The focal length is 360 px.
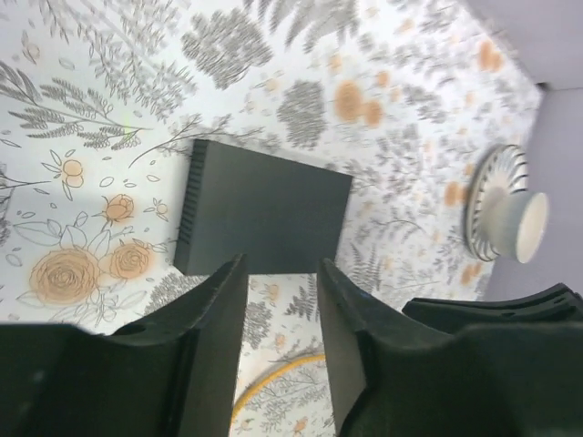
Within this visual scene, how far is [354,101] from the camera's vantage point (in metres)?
0.363

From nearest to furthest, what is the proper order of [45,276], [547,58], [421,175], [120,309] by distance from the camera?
[45,276] < [120,309] < [421,175] < [547,58]

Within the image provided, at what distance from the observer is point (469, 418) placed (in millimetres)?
36

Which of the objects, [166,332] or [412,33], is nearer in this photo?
[166,332]

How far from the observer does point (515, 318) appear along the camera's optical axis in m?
0.262

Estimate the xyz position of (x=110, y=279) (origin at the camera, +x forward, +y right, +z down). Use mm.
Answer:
(252, -123, 41)

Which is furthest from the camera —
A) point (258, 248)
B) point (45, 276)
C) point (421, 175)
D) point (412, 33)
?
point (421, 175)

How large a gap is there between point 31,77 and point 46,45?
0.79 inches

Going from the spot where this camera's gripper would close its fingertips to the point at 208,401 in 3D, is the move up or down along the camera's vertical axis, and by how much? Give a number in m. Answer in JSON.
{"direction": "down", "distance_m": 0.022}

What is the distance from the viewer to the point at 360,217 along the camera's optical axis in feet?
1.338

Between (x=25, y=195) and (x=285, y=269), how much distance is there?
0.198m

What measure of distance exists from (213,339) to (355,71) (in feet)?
1.100

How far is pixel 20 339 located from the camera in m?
0.032

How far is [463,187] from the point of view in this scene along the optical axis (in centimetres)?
54.6

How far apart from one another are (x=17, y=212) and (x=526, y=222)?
0.630 metres

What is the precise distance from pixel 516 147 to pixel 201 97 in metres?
0.566

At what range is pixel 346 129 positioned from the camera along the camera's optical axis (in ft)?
1.194

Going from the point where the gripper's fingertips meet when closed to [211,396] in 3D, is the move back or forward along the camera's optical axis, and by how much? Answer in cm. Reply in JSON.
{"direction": "back", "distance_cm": 6.7}

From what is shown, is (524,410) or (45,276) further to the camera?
(45,276)

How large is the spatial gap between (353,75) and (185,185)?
20.4 cm

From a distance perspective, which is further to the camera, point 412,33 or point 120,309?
point 412,33

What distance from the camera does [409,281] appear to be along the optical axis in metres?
0.507

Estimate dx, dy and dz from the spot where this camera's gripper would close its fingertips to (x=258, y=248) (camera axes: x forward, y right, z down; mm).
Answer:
(144, -20, 3)

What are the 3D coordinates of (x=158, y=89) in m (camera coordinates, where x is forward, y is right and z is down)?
(0.244, -0.086, -0.091)

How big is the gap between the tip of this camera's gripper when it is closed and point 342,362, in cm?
6.5

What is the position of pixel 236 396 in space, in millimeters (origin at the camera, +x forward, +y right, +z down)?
(349, -47, 172)

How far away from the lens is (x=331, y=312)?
10.6 centimetres
